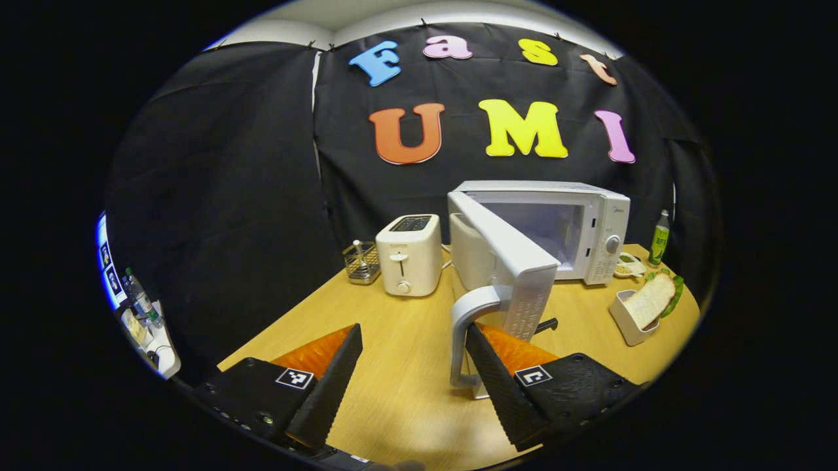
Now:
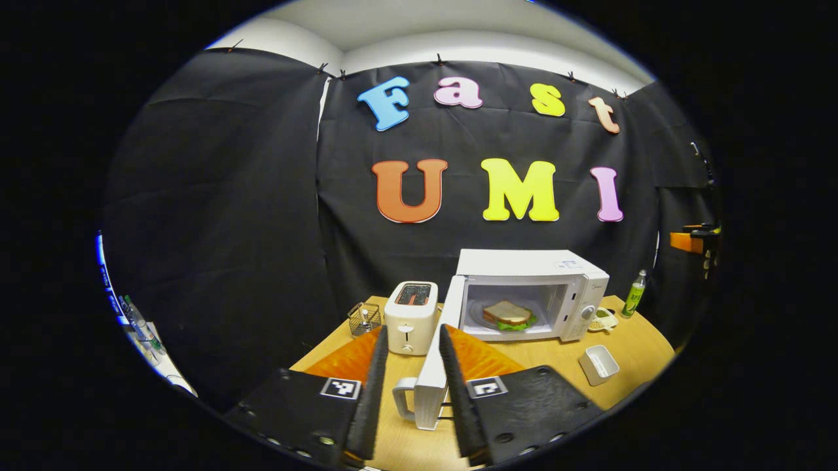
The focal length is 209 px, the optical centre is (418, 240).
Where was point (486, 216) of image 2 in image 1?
[489, 152]
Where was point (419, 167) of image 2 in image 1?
[416, 111]
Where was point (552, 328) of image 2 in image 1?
[574, 267]
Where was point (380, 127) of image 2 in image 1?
[373, 83]
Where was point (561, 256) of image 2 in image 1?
[573, 184]
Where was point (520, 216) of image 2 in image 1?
[525, 151]
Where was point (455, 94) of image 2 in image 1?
[444, 49]
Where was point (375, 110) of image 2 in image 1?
[367, 70]
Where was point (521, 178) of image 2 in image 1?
[522, 116]
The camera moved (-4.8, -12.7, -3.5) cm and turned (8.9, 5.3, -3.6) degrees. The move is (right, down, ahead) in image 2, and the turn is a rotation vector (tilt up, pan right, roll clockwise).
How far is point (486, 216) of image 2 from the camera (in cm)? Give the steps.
Match in image 1: (489, 152)
Lens distortion: too large to triangulate
Depth ≈ 78.4 cm
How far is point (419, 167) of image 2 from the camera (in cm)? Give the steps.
Match in image 1: (416, 111)
Lens distortion: too large to triangulate
Depth ≈ 78.0 cm
